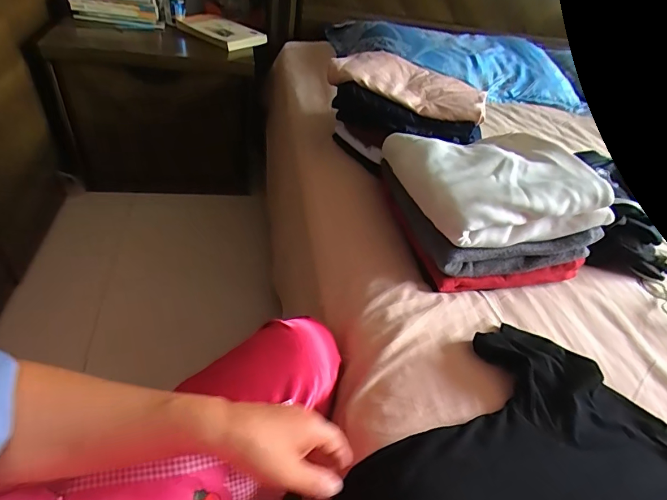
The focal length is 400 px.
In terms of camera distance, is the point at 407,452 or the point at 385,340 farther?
the point at 385,340

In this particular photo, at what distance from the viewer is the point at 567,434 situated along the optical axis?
1.472 ft

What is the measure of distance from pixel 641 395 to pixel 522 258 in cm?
22.0

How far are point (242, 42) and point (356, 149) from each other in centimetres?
64.9

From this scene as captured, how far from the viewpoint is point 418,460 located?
0.407m

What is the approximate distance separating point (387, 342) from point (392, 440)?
118mm

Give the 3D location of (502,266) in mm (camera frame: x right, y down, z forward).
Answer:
(246, 24, 586)

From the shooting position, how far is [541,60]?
1223 millimetres

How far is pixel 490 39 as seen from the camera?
1.258 metres

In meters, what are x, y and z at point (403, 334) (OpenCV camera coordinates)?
(0.090, 0.108, 0.517)

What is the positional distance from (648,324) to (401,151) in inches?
17.66

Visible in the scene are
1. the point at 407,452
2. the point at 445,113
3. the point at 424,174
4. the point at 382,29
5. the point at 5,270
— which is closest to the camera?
the point at 407,452

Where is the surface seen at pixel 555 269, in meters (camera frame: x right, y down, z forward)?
(0.338, 0.030, 0.614)

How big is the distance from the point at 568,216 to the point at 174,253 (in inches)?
64.21

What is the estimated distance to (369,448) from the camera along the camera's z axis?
431mm

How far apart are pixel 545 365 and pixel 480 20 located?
4.127 feet

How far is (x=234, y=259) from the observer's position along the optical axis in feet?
5.937

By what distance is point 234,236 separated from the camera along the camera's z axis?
1761mm

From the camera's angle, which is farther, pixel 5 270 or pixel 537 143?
pixel 5 270

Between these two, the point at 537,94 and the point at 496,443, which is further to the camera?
the point at 537,94

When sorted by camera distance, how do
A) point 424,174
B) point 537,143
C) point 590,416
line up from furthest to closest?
point 537,143
point 424,174
point 590,416

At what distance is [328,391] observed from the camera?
47.7 centimetres

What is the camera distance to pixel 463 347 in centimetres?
51.8
